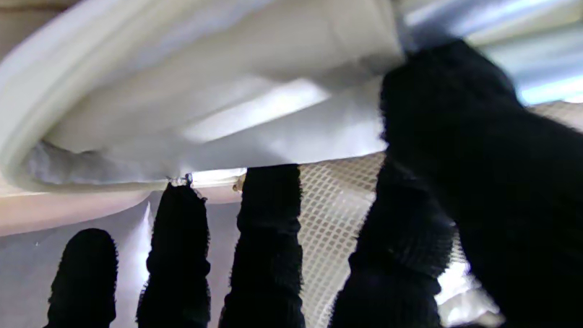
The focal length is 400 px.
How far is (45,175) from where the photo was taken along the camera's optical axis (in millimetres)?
93

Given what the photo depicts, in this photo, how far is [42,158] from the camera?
8.8 cm

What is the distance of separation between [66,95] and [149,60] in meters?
0.02

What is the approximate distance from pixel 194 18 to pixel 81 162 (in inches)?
2.34

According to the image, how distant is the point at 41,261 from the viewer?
1.059 ft

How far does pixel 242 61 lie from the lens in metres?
0.07

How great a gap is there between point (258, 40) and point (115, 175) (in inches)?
2.72

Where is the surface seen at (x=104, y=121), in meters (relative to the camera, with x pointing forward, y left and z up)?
(0.082, 0.041, 0.009)

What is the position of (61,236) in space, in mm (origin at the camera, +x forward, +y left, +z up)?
(345, 218, -69)

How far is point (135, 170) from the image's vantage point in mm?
115

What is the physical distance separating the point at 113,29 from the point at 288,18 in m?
0.03

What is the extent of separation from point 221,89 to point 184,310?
0.07m

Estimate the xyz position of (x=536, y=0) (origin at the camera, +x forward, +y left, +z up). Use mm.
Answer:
(76, -42, 29)

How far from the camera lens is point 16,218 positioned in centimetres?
30.5

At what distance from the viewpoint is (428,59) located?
8.1 cm

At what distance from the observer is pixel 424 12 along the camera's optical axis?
7.7 cm

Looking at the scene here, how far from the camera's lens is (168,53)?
72 millimetres
